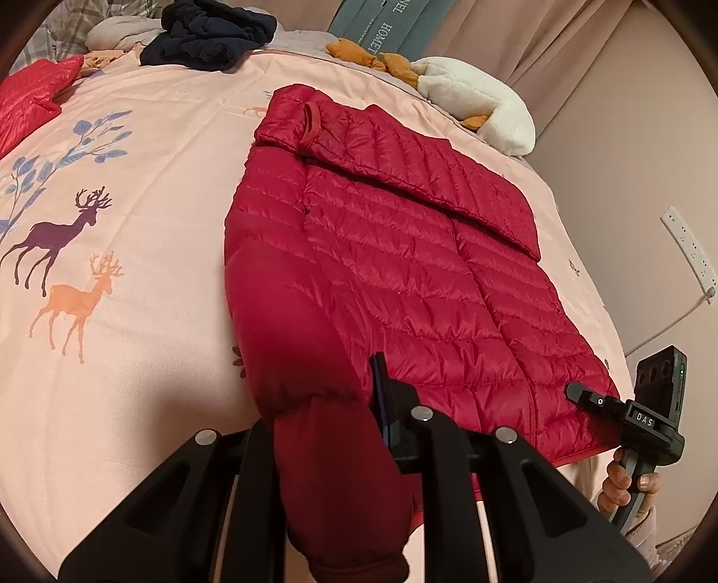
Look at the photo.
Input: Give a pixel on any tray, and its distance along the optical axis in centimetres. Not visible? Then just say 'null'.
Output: null
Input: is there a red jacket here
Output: Yes
